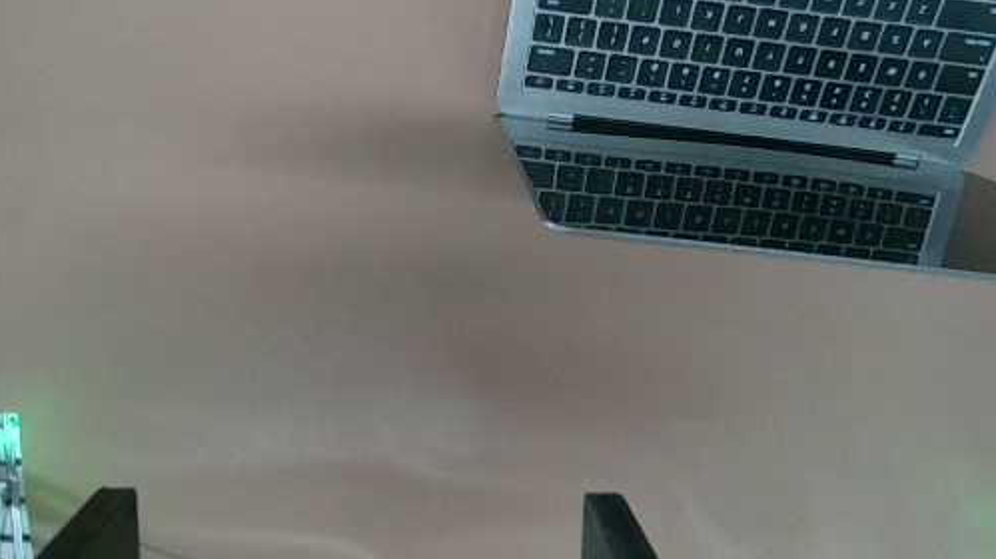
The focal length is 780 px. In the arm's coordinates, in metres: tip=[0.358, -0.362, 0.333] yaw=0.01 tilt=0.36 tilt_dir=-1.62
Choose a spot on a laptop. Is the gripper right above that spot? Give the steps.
Laptop: at (763, 28)
Going straight down, the gripper lands at: (403, 79)
Error right in the image ~ 0.210 m
Error up in the image ~ 0.028 m
Image right, in the arm's axes = (cos(yaw), sin(yaw)) = (cos(0.01), sin(0.01)) = (1.000, 0.010)
Image up, in the arm's axes = (-sin(yaw), cos(yaw)) = (-0.010, 1.000)
Move = error right * image right + error up * image up = 0.210 * (1.000, 0.010) + 0.028 * (-0.010, 1.000) = (0.210, 0.030) m
Target = tip + move = (0.358, -0.362) + (0.210, 0.030) = (0.568, -0.332) m
Distance to move = sqrt(0.210**2 + 0.030**2) = 0.212 m
Lined up (within 0.02 m)? 0.212 >= 0.02, so no
